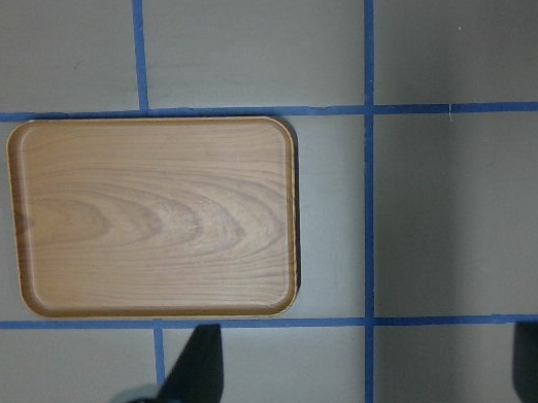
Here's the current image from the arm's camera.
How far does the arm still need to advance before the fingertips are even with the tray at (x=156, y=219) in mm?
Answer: 365
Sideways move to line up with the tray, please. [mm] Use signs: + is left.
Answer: 202
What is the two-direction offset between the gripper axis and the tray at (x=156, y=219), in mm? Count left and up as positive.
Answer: (202, -44)
